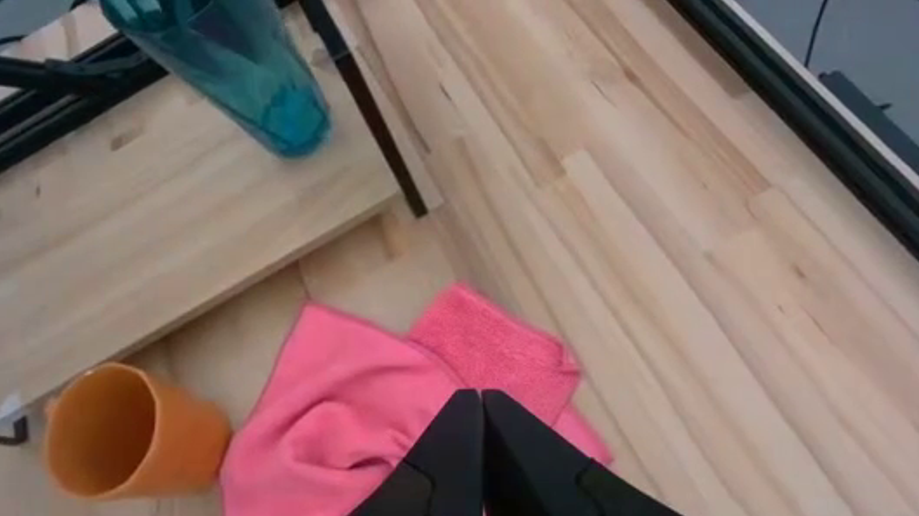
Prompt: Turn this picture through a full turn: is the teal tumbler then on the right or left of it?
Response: left

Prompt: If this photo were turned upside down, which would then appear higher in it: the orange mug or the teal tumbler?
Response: the orange mug

